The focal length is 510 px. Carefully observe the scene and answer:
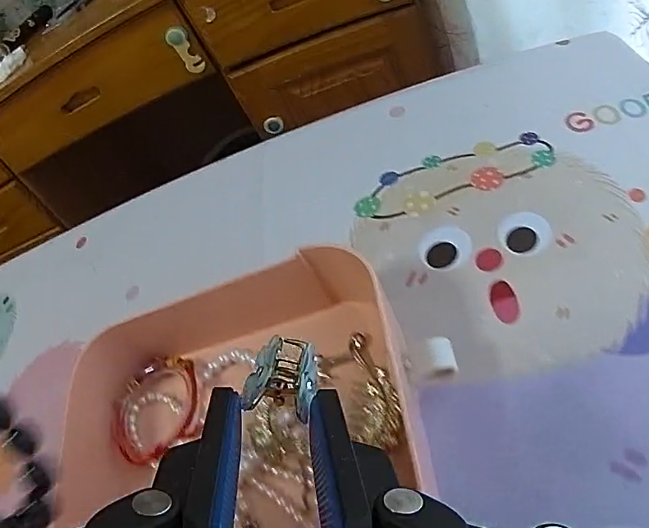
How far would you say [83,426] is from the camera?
0.245 metres

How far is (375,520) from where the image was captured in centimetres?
7.2

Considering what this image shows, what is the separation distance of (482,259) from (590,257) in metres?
0.061

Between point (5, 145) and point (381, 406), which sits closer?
point (381, 406)

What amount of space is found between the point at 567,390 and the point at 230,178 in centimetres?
29.3

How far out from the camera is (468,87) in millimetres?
361

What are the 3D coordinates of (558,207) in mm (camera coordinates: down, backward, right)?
(-33, -267, 135)

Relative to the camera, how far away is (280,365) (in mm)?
143

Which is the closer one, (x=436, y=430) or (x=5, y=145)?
(x=436, y=430)

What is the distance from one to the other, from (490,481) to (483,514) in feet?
0.048

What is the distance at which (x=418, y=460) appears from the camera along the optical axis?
0.551 ft

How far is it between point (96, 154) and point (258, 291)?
1063 millimetres

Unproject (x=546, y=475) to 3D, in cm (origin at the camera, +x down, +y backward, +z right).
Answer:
(8.9, -18.7, 9.7)

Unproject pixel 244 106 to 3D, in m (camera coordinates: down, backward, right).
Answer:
(-0.279, -0.852, -0.137)

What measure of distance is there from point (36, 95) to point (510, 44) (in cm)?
79.0

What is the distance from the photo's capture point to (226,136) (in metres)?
1.267

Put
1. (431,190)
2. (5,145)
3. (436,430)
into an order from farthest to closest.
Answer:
(5,145) → (431,190) → (436,430)

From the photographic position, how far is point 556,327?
0.743 feet

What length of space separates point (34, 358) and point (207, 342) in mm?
182

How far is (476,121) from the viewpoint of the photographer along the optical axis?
33.4 centimetres

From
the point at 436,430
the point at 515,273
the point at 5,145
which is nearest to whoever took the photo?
the point at 436,430

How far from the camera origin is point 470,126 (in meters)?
0.333

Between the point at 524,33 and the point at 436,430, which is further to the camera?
the point at 524,33
